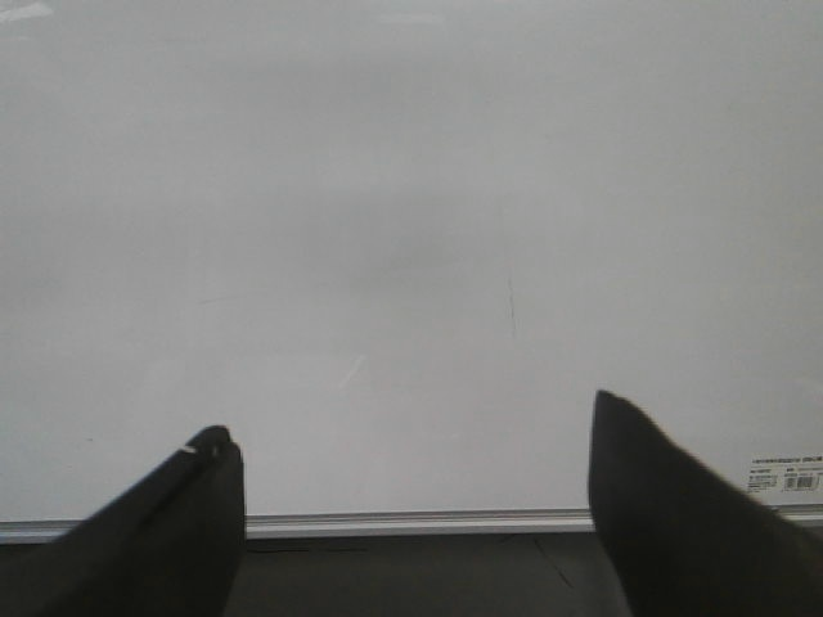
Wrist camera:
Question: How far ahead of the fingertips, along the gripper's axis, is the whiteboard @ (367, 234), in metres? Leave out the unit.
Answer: 0.240

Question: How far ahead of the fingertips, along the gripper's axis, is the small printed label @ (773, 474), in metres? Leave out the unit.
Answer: 0.244

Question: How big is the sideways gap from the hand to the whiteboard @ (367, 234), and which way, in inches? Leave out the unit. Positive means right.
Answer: -1.1

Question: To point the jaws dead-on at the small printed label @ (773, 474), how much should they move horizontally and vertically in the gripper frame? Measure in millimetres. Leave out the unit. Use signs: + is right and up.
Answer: (228, -179)

